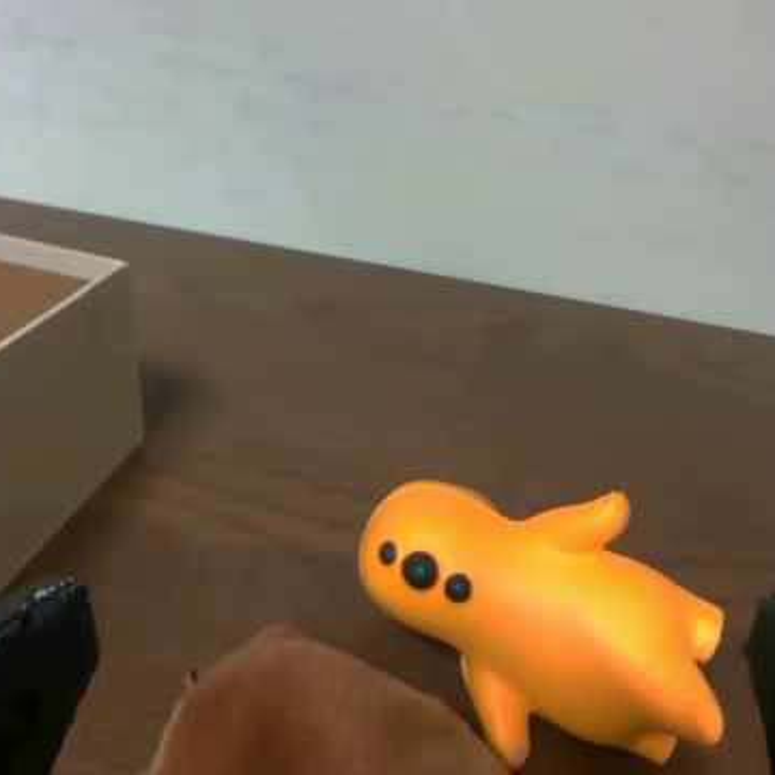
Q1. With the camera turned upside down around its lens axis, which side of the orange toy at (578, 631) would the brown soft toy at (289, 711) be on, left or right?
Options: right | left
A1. right

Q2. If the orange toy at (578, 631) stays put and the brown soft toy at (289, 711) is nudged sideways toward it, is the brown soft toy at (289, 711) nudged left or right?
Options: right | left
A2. right

